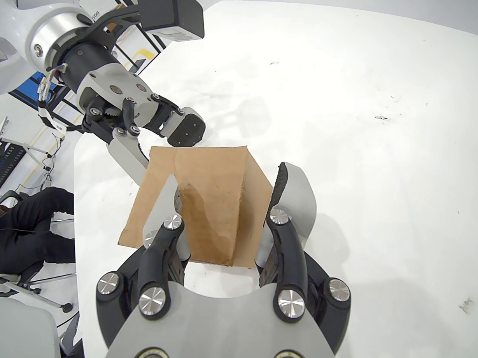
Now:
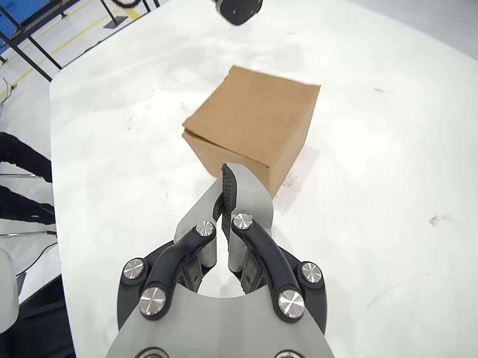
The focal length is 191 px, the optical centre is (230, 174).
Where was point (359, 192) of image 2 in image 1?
[367, 264]
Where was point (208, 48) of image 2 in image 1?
[197, 95]
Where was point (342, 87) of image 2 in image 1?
[337, 117]
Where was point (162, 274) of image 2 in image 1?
on the gripper
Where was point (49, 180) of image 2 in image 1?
hidden
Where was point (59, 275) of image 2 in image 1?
hidden
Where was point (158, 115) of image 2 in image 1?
hidden
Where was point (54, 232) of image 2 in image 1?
hidden
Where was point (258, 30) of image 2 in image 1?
[243, 64]
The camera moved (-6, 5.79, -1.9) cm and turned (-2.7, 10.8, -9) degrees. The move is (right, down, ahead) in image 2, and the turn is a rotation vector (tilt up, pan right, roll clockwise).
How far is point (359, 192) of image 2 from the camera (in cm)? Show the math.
Same point in image 1: (367, 264)
Lens distortion: too large to triangulate
Estimated depth ≈ 17.8 cm
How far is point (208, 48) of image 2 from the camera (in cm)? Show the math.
Same point in image 1: (197, 95)
Lens distortion: small
With the camera's turn undone = (197, 95) rotated by (2.7, -10.8, 9) degrees = (172, 73)
Disparity in x = 172 − 208 = -36 px
Pixels from centre = 172 − 230 = -58 px
Depth = (focal length × move right − pixels from centre × move ahead) / disparity = (191 × (-6) − (-58) × (-1.9)) / (-36) = (-1146 − 110.2) / (-36) = -1256.2 / (-36) = 34.9 cm
